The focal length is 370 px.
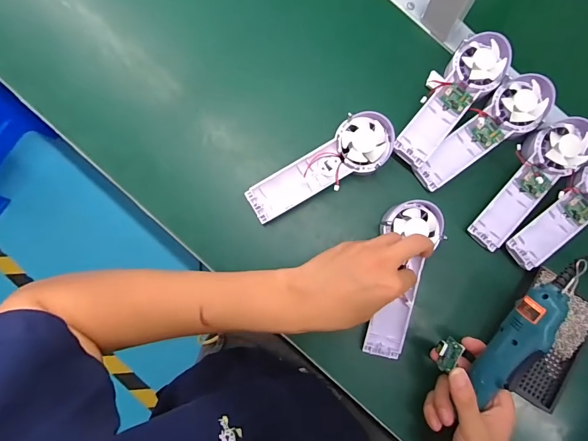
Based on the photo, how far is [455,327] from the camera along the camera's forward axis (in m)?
0.43

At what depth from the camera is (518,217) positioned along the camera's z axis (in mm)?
408

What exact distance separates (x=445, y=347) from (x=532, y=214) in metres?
0.19

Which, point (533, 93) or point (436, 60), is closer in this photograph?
point (533, 93)

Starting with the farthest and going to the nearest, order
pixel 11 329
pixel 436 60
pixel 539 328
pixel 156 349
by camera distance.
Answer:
1. pixel 156 349
2. pixel 436 60
3. pixel 539 328
4. pixel 11 329

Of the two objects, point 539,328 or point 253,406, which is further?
point 253,406

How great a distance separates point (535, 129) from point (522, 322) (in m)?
0.23

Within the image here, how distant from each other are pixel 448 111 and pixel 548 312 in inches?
9.71

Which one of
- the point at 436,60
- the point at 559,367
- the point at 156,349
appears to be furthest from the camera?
the point at 156,349

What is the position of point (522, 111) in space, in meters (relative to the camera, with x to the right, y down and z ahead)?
(0.261, -0.125, 0.396)

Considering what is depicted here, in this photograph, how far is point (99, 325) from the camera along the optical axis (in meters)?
0.33

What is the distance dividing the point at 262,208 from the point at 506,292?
1.016ft

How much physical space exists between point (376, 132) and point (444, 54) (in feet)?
0.52

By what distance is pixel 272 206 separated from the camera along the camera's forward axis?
1.406 feet

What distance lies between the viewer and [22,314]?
257 mm

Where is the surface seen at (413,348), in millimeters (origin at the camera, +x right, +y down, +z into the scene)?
(142, 150, 421)

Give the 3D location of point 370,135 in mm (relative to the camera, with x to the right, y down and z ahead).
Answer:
(85, -92, 399)

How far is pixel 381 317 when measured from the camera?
1.361 feet

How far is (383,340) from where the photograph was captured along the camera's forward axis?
16.19 inches

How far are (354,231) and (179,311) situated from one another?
20.7cm

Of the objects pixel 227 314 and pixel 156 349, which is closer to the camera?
pixel 227 314

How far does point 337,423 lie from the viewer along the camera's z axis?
43.9cm

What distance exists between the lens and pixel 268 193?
0.43 metres
